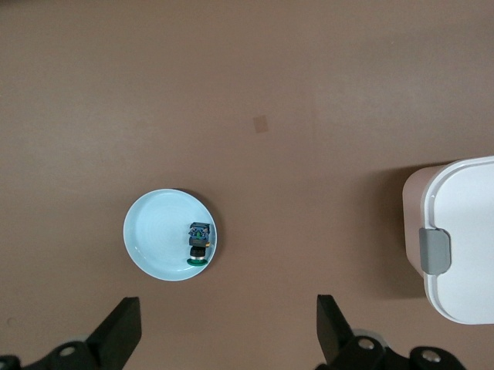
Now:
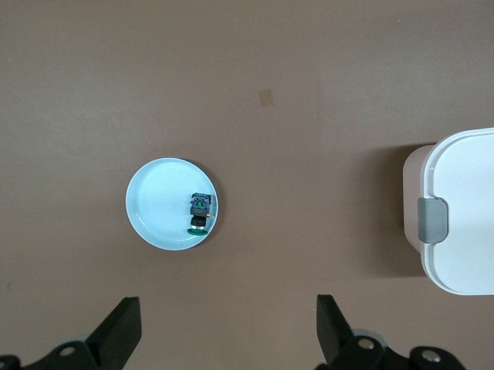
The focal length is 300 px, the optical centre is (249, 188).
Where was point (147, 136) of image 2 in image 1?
[142, 166]
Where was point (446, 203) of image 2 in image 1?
[448, 233]
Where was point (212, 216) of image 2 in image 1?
[211, 245]
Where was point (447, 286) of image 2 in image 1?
[450, 315]
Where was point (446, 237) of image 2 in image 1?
[449, 268]
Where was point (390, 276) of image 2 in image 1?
[394, 298]
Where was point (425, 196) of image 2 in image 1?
[426, 226]
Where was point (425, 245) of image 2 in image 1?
[428, 275]
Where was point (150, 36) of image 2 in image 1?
[140, 67]
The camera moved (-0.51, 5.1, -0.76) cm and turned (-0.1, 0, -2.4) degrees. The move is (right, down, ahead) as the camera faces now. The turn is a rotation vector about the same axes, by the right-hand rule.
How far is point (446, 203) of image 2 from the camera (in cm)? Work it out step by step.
Match in image 1: (448, 233)
Lens distortion: small
Corrected for the turn = (448, 233) rotated by (0.1, 0, 2.4) degrees = (446, 241)
Shift in y = 241 − 203 = 38 px
Pixels from centre = 241 − 188 = 53 px
Depth = (focal length × move down − pixels from centre × move ahead) ÷ shift = (300 × 5.1 − 53 × (-0.76)) ÷ 38 = (1530 − (-40.28)) ÷ 38 = 1570.28 ÷ 38 = 41.3 cm
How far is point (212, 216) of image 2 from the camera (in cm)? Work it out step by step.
Match in image 1: (211, 245)
Lens distortion: small
Corrected for the turn = (211, 245) rotated by (0.1, 0, 2.4) degrees = (209, 243)
Shift in y = 243 − 216 = 27 px
Pixels from centre = 243 − 188 = 55 px
Depth = (focal length × move down − pixels from centre × move ahead) ÷ shift = (300 × 5.1 − 55 × (-0.76)) ÷ 27 = (1530 − (-41.8)) ÷ 27 = 1571.8 ÷ 27 = 58.2 cm
